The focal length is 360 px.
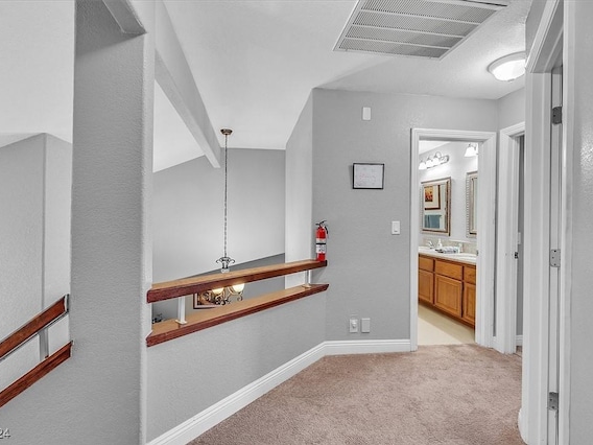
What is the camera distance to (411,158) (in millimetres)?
3237

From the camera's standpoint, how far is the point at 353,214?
3141 millimetres

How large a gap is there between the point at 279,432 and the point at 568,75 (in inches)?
80.5

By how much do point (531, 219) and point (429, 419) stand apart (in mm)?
1288

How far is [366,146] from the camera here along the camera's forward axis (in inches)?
124

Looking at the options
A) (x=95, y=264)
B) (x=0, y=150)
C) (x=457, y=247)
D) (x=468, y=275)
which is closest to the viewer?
(x=95, y=264)

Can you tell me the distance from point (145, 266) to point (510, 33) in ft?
7.97

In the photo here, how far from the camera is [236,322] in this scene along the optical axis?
216 centimetres

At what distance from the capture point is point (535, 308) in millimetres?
1807

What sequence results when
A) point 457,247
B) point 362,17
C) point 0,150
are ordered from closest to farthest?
point 362,17
point 0,150
point 457,247

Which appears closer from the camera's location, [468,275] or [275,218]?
[468,275]

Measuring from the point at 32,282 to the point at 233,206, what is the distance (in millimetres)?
3312

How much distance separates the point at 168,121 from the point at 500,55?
278 cm

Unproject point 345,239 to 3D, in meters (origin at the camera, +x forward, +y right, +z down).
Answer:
(3.13, 0.42, 0.15)

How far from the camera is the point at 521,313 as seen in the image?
130 inches

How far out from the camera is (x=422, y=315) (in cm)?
461

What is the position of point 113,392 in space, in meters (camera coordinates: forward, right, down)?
(1.49, -0.78, 0.72)

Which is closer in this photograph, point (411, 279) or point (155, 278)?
point (411, 279)

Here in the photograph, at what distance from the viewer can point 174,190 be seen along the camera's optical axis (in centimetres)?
565

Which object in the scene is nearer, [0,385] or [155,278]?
[0,385]

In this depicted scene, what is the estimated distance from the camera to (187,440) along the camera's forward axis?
1.84 metres

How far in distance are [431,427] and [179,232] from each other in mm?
4638

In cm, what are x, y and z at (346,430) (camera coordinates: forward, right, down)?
(202, 28, 117)
